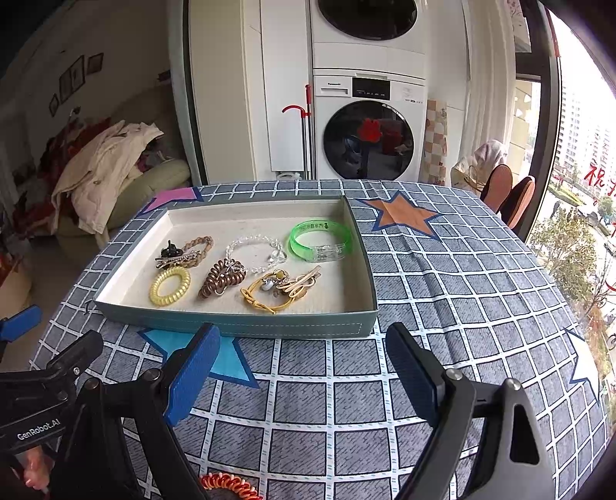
[request] Distance of the point at column 111, row 299 from the lens (inches)?
[reply] 8.3 inches
[request] What distance separates the point at column 277, row 98 from the tray @ column 239, row 330 (inches)?
[reply] 49.8 inches
[request] Estimate depth: the point at column 417, row 433. Use inches.
[reply] 4.7 inches
[request] What's the spatial distance between the point at column 111, row 299 and the point at column 323, row 279 (inches)?
[reply] 9.9 inches
[request] how far between the point at column 222, row 166 and the point at column 463, row 370
Use inches.
[reply] 45.3 inches
